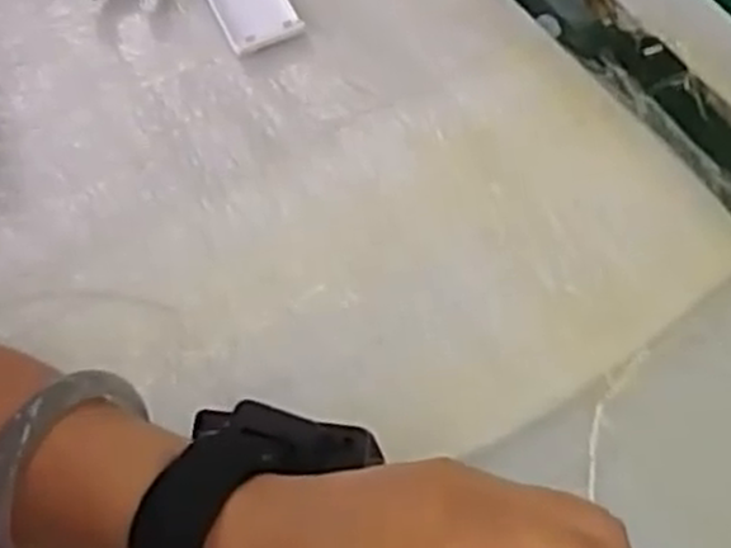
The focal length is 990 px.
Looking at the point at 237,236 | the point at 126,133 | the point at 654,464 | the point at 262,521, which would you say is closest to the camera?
the point at 262,521

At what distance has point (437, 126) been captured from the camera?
473 millimetres

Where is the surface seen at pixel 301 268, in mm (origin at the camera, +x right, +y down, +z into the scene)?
(-28, -3, 431)

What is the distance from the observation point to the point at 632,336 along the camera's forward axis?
1.362 feet

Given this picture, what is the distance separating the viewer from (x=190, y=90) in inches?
19.97

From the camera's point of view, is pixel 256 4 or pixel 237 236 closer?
pixel 237 236

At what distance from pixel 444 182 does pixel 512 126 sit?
0.048 meters

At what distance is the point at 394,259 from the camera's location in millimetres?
427

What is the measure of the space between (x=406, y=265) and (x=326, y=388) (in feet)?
0.214

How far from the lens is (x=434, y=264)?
1.394 ft

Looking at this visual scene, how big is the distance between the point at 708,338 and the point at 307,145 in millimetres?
200

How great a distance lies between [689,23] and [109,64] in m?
0.306

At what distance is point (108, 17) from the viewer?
20.96 inches

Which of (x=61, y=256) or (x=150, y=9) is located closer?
(x=61, y=256)

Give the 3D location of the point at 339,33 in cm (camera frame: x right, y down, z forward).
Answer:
(-1.4, -12.8, 52.0)

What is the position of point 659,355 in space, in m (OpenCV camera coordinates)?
(0.120, 0.033, 0.413)

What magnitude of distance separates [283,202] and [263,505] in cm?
19.5

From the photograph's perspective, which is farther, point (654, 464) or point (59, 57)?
point (59, 57)

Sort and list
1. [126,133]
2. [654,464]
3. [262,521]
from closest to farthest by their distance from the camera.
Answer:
[262,521], [654,464], [126,133]

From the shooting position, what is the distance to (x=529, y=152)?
459 mm

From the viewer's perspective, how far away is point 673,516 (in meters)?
0.385

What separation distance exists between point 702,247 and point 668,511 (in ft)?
0.384

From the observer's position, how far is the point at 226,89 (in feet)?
1.661
